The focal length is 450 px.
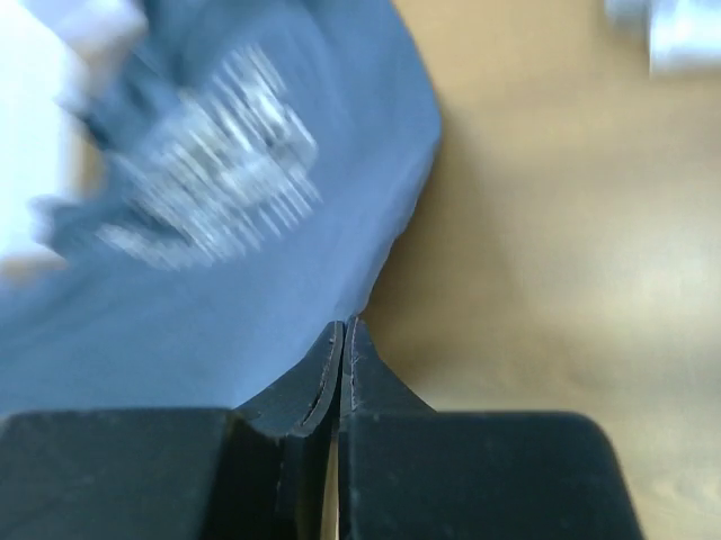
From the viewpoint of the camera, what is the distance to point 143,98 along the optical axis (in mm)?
498

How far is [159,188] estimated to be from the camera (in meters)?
0.469

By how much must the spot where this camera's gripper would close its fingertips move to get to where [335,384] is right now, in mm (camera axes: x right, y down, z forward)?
(0, 4, -57)

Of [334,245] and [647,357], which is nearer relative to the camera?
[647,357]

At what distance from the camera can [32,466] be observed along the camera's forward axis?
31mm

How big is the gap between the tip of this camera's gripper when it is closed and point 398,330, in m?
0.190

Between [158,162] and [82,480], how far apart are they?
0.504m

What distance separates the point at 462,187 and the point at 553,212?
64mm

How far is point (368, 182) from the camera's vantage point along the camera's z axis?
0.352 metres

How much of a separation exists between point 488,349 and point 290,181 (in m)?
0.221

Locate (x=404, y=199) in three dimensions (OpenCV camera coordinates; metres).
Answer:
(0.031, -0.053, 0.324)

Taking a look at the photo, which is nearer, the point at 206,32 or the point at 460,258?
the point at 460,258

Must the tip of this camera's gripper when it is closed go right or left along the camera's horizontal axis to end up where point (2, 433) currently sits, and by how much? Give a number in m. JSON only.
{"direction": "left", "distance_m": 0.022}

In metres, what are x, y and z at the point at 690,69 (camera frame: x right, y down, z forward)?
(0.195, -0.121, 0.262)

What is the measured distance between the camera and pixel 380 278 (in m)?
0.344

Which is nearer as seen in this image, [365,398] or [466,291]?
[365,398]

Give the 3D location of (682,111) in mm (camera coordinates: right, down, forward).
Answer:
(190, -96, 262)

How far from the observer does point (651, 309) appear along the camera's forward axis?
264mm

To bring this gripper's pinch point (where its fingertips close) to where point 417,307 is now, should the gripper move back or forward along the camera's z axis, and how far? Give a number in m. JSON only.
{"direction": "forward", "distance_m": 0.181}

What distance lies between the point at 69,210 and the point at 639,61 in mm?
581

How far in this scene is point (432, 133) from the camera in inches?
12.58

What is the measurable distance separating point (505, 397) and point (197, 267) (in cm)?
30.2

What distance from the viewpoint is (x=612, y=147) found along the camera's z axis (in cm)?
27.8

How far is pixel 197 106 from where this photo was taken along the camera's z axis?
45.7 cm

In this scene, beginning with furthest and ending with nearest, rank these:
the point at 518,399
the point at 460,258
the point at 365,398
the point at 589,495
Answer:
1. the point at 460,258
2. the point at 518,399
3. the point at 365,398
4. the point at 589,495

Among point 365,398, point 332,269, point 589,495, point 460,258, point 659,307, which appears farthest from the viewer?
point 332,269

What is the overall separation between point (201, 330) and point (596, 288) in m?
0.323
